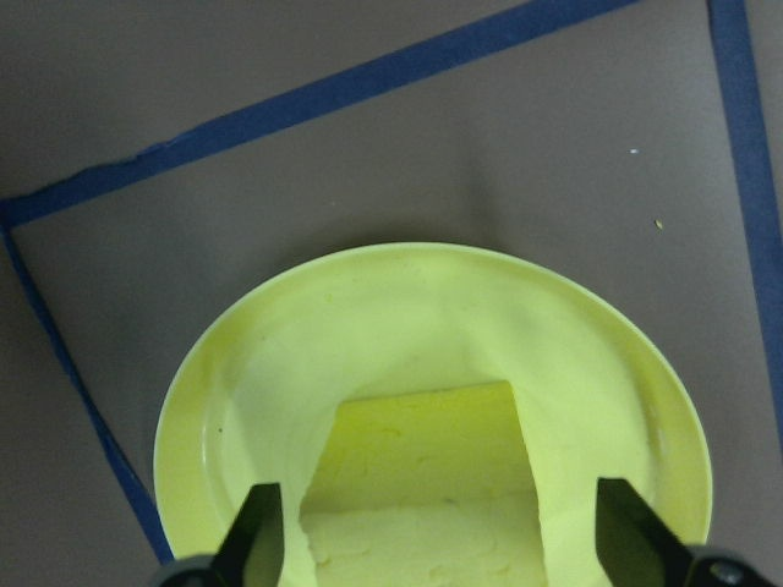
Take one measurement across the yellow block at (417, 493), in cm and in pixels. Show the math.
Physical size ≈ 6.2 cm
Opposite edges: (302, 505), (533, 483)
Apparent size = sqrt((533 - 302)^2 + (505 - 483)^2) = 232 px
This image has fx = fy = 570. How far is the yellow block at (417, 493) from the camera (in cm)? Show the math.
Distance = focal length * physical size / apparent size = 570 * 6.2 / 232 = 15.2 cm
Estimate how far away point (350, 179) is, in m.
0.185
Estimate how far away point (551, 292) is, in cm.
18.1
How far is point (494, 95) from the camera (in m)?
0.174
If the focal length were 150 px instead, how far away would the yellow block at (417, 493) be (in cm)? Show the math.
Distance = focal length * physical size / apparent size = 150 * 6.2 / 232 = 4.0 cm
